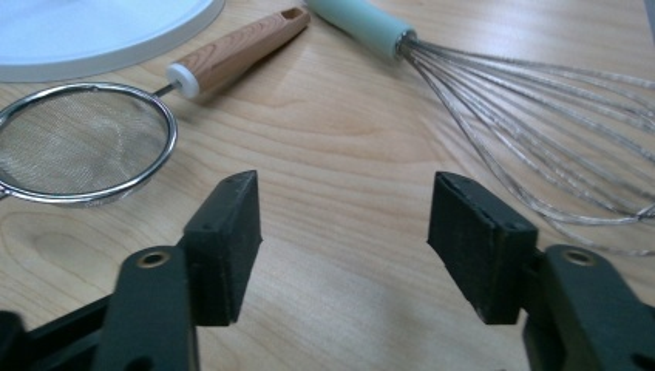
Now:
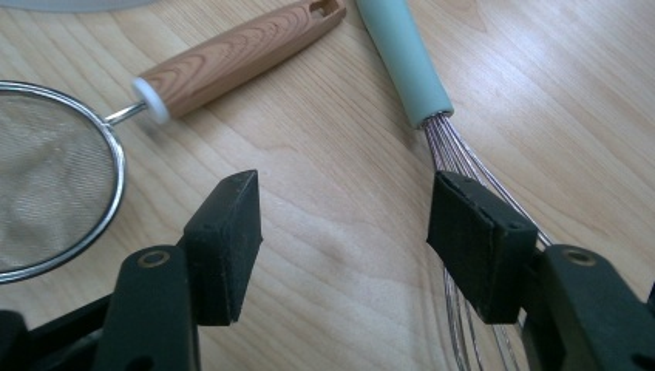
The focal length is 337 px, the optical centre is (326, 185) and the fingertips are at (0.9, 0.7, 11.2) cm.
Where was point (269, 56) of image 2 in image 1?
[261, 43]
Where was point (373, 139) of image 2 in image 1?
[363, 80]
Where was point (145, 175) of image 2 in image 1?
[188, 145]
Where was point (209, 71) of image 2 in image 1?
[220, 53]
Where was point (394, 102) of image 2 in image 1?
[370, 56]
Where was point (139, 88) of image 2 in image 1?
[175, 70]
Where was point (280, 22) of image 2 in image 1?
[263, 22]
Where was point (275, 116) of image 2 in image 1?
[280, 86]
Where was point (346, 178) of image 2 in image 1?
[353, 107]
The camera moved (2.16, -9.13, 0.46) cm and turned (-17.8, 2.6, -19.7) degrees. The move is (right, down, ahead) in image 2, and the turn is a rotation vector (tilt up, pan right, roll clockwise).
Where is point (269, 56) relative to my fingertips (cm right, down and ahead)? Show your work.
Same point in image 1: (261, 43)
Lens distortion: small
Corrected for the turn = (261, 43) rotated by (17.8, -2.6, 19.7) degrees = (313, -126)
Parallax in y = -126 - 56 = -182 px
Pixels from centre = -126 - 185 = -311 px
Depth = (focal length · move down - pixels from centre · move ahead) / parallax = (337 · (-9.13) - (-311) · 0.46) / (-182) = (-3076.81 - (-143.06)) / (-182) = -2933.75 / (-182) = 16.1 cm
Right of the camera = (x - centre x) · depth / focal length = (269 - 326) · 16.1 / 337 = -2.7 cm
Down from the camera = (y - centre y) · depth / focal length = (56 - 185) · 16.1 / 337 = -6.2 cm
From the fingertips = (right, down, depth) - fingertips = (-2.7, -6.2, 16.1) - (0.9, 0.7, 11.2) = (-3.6, -6.9, 4.9) cm
Would the fingertips close on that exact spot? no
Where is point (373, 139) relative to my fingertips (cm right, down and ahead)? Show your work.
Same point in image 1: (363, 80)
Lens distortion: small
Corrected for the turn = (363, 80) rotated by (17.8, -2.6, 19.7) degrees = (410, -28)
Parallax in y = -28 - 139 = -167 px
Pixels from centre = -28 - 185 = -213 px
Depth = (focal length · move down - pixels from centre · move ahead) / parallax = (337 · (-9.13) - (-213) · 0.46) / (-167) = (-3076.81 - (-97.98)) / (-167) = -2978.83 / (-167) = 17.8 cm
Right of the camera = (x - centre x) · depth / focal length = (373 - 326) · 17.8 / 337 = 2.5 cm
Down from the camera = (y - centre y) · depth / focal length = (139 - 185) · 17.8 / 337 = -2.4 cm
From the fingertips = (right, down, depth) - fingertips = (2.5, -2.4, 17.8) - (0.9, 0.7, 11.2) = (1.6, -3.1, 6.6) cm
Would the fingertips close on that exact spot? no
